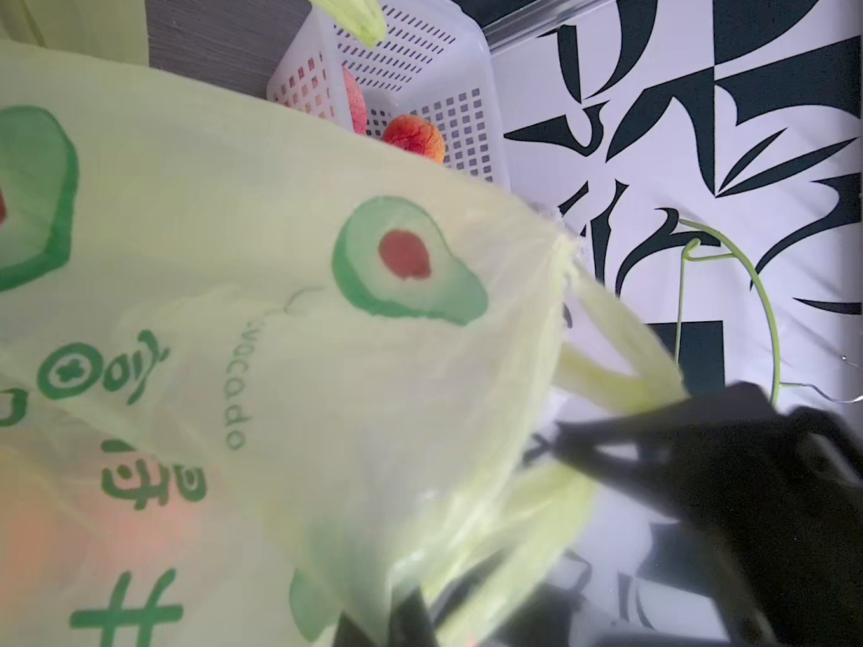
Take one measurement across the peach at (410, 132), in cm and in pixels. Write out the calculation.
Real size ≈ 5.7 cm
Edges: (389, 124), (445, 147)
Size in pixels = √((445 − 389)² + (147 − 124)²) = 61 px
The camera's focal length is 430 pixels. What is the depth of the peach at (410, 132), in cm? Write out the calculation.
Depth = focal length × real size ÷ size in pixels = 430 × 5.7 ÷ 61 = 40.2 cm
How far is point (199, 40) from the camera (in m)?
0.295
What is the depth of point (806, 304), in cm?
56.1
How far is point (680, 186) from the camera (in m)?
0.626
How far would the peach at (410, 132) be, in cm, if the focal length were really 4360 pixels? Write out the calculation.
Depth = focal length × real size ÷ size in pixels = 4360 × 5.7 ÷ 61 = 407.4 cm
